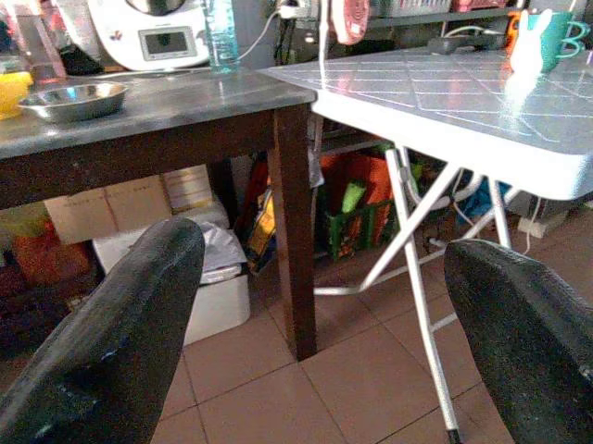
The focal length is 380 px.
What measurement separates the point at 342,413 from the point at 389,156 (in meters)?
0.626

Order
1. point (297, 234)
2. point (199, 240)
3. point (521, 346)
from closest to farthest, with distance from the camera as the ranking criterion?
point (521, 346) < point (199, 240) < point (297, 234)

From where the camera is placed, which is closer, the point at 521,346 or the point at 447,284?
the point at 521,346

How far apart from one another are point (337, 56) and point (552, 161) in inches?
31.05

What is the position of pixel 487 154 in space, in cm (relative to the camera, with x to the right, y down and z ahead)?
(20.0, -7.0, 40.0)

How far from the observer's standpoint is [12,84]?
1.941 feet

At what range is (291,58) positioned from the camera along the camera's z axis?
116.0cm

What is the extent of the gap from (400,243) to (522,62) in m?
0.427

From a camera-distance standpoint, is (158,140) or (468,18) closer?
(158,140)

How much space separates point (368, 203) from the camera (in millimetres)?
1266

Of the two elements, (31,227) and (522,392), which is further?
(31,227)

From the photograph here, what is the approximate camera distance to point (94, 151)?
0.559 meters

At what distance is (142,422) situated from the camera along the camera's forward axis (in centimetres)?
6.7

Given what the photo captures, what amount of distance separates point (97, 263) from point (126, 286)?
121.9 cm

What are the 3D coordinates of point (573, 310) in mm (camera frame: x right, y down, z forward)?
(49, 16, 67)

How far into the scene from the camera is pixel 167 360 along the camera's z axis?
7.6 cm

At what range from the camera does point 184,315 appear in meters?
0.087

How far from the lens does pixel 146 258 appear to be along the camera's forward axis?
7.7 cm

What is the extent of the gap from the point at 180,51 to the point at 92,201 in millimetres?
461

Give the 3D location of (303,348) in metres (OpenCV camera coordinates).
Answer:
(0.008, 0.349, 1.012)

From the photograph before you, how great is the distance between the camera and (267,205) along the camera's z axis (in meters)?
1.110

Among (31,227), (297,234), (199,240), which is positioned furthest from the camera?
(31,227)

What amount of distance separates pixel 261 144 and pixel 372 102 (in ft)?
0.725
